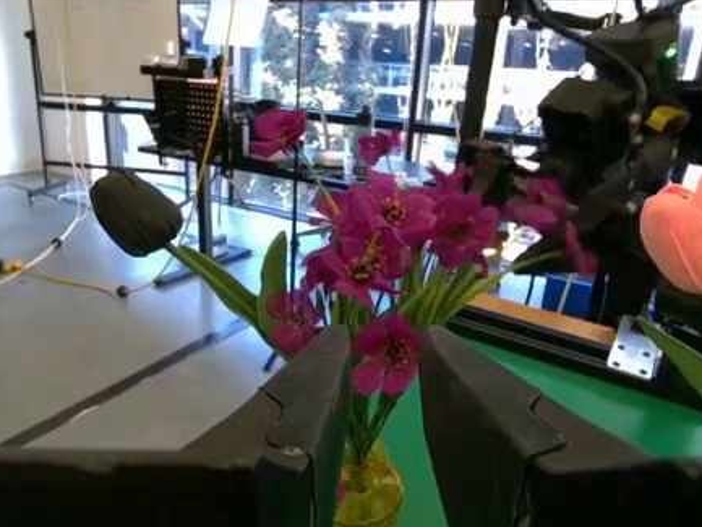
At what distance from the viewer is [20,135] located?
4.292 m

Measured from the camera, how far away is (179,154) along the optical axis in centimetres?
253.3

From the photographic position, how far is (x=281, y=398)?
0.235 feet

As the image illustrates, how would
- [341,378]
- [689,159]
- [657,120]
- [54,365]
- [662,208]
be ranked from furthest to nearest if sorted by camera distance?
[54,365], [689,159], [657,120], [662,208], [341,378]

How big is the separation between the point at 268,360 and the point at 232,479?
2.358 m

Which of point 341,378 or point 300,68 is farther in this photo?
point 300,68

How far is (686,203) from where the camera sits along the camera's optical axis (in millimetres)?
208

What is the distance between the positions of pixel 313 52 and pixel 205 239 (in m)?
1.624

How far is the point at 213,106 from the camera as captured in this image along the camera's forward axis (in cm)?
234.9

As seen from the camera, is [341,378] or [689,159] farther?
[689,159]

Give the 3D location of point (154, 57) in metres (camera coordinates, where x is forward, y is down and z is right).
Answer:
(3.818, -1.528, -1.457)

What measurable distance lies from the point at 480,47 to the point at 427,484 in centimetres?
85.0

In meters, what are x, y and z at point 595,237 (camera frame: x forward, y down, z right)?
(0.352, -0.017, 0.163)

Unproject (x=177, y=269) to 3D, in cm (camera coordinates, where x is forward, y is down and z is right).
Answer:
(318.2, 3.9, -106.4)

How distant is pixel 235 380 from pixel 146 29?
9.546ft

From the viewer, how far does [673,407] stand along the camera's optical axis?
0.618 meters

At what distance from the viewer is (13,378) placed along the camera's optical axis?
6.675 ft

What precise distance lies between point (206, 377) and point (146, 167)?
2620mm

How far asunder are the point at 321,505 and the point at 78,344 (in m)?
2.570

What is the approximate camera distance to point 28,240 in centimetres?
338.7

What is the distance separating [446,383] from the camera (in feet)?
0.272

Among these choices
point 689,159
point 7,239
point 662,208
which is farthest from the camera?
point 7,239

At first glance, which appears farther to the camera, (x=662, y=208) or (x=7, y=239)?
(x=7, y=239)
